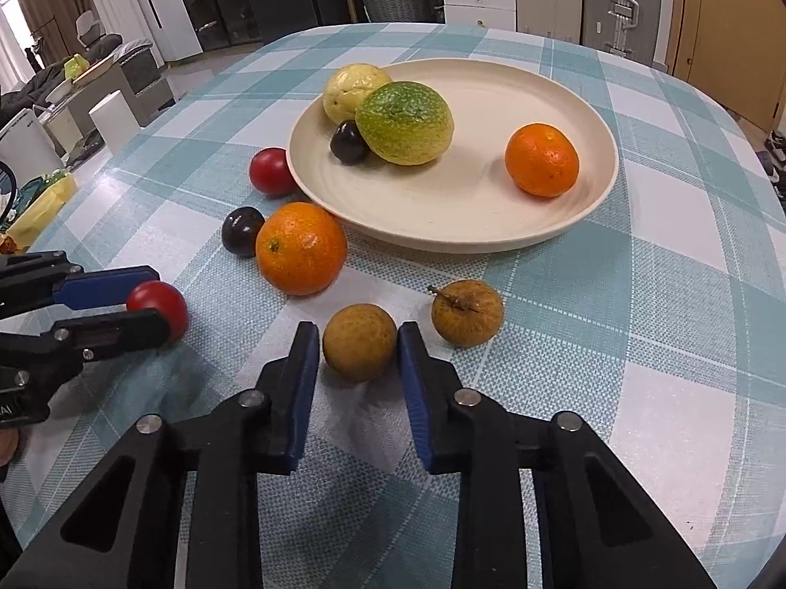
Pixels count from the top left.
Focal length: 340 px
Q: How far does the cream plate seen at (452,240) lie from the point of view of this shot? In metres, please. No need to be exact. Answer in JSON.
A: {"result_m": 0.12}
Q: width of the stemmed brown fruit seen at (466,312)? In metres, please. No need to be exact. Answer in JSON.
A: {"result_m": 0.03}
Q: distance from camera to the round brown fruit seen at (360,348)? In metres, please. No need to be exact. Answer in JSON.
A: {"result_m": 0.11}
Q: What is the direct line distance between the cream plate seen at (452,240) and the round brown fruit seen at (360,348)? In metres, please. No need to be exact. Answer in JSON.
A: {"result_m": 0.05}
